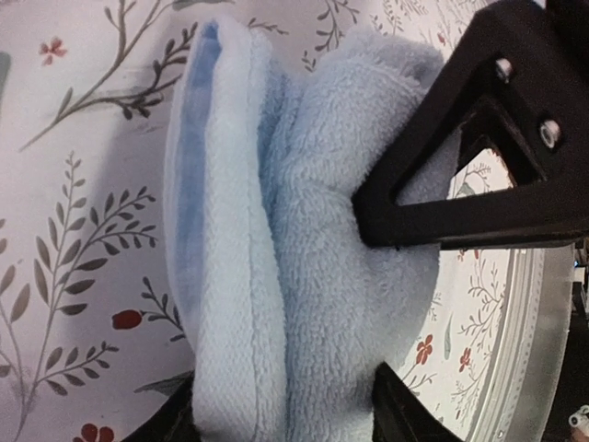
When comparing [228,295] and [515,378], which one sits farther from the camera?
[515,378]

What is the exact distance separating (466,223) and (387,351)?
1.70 inches

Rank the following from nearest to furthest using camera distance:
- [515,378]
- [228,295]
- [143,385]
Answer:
[228,295], [143,385], [515,378]

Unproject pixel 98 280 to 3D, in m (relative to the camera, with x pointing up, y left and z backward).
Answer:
(-0.019, 0.058, -0.081)

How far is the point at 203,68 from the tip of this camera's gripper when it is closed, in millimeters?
106

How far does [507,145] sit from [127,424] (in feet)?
0.55

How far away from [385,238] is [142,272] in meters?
0.07

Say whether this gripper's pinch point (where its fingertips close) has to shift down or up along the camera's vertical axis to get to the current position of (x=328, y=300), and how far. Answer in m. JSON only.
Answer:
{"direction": "up", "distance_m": 0.030}

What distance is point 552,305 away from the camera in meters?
0.36

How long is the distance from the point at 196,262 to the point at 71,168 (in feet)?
0.16

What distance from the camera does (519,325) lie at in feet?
0.85

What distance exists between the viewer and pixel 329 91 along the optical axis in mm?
86

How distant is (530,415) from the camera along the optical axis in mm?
328

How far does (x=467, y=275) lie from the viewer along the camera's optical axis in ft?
0.63

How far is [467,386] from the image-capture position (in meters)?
0.19

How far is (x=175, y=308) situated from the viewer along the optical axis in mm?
93

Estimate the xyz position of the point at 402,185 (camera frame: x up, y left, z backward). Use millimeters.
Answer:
(9, -32, -85)

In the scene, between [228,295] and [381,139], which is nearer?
[228,295]

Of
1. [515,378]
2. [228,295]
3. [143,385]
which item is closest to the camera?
[228,295]

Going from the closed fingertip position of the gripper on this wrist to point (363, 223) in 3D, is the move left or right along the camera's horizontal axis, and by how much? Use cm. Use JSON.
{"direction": "right", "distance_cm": 2.0}

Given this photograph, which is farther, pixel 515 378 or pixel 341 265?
pixel 515 378

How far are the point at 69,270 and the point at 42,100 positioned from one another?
54 millimetres

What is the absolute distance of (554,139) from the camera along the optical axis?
0.05 meters

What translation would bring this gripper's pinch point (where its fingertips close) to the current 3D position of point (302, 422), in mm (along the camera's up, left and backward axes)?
(-4, -2, 21)

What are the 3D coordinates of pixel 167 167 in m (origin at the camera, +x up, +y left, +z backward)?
(0.016, 0.040, -0.095)

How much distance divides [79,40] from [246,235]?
9.1cm

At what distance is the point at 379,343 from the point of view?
0.08 metres
